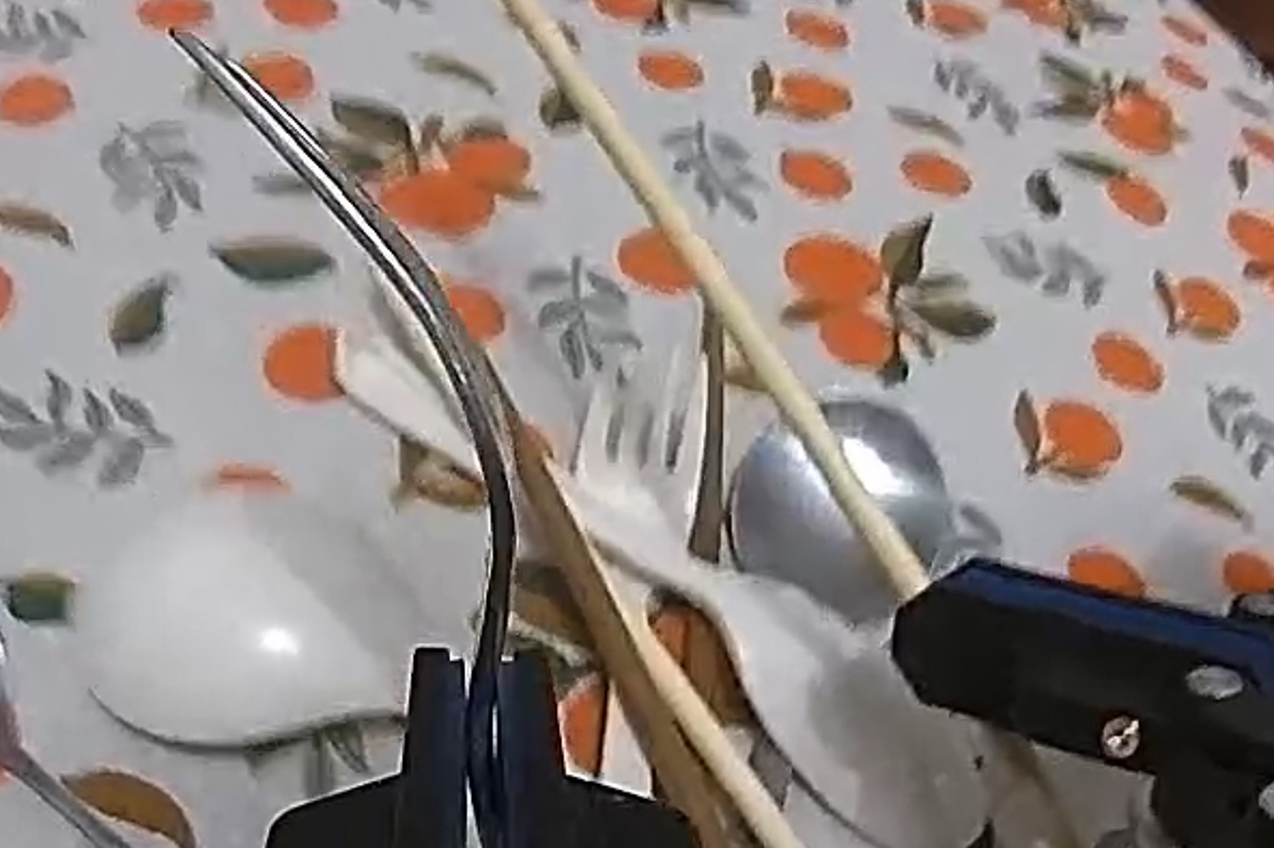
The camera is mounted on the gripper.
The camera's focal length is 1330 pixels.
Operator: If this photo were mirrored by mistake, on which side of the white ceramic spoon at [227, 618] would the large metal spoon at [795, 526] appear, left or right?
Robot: left
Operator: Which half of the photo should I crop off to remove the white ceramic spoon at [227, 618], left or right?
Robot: left
